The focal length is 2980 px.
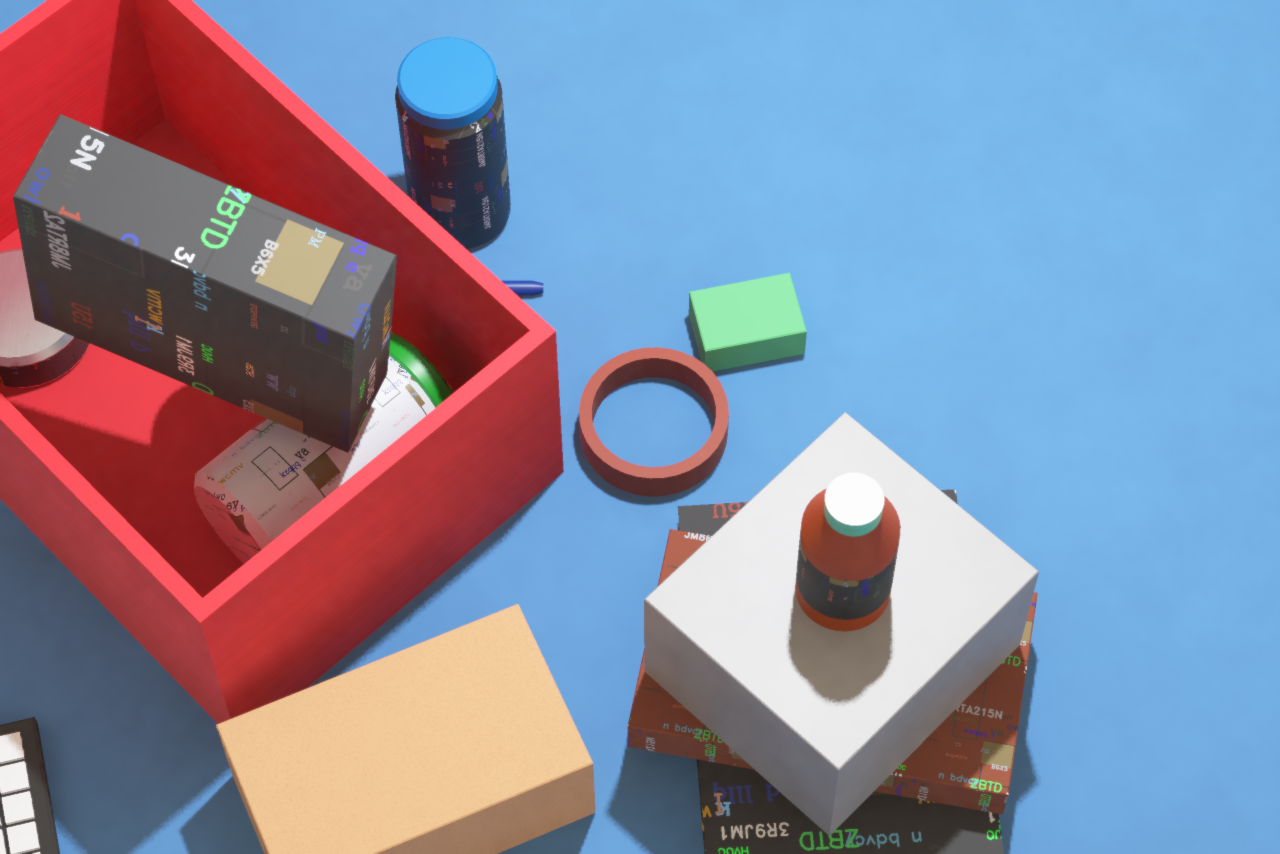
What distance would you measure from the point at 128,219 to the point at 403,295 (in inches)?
10.46

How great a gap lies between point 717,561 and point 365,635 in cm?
25.3

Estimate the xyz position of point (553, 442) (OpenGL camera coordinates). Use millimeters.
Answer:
(-52, -9, -1784)

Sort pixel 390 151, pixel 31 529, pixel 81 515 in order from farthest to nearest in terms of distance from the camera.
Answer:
pixel 390 151 → pixel 31 529 → pixel 81 515

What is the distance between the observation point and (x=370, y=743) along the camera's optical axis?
1660 millimetres

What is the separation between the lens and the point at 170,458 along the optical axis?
182.9 centimetres

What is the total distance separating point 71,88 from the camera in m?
1.850

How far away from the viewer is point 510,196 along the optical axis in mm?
1923

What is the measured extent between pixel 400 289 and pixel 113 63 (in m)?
0.241

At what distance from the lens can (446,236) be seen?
170.8 cm

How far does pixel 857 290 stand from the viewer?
1888mm

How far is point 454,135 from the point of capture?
1788 millimetres

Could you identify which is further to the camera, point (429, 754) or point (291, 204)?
point (291, 204)

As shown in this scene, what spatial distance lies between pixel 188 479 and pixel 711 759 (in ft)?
1.221

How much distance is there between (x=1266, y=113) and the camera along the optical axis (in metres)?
1.952

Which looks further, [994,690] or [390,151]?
[390,151]

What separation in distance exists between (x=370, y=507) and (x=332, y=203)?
0.234 metres

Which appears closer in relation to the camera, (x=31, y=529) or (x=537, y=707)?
(x=537, y=707)

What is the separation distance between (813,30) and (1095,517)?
0.398 metres

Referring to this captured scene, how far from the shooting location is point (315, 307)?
5.151 feet

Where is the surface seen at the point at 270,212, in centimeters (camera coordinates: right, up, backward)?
(-19.7, 11.4, -158.9)

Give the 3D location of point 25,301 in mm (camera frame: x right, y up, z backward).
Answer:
(-379, 77, -1842)

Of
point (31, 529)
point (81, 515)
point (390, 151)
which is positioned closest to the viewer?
point (81, 515)
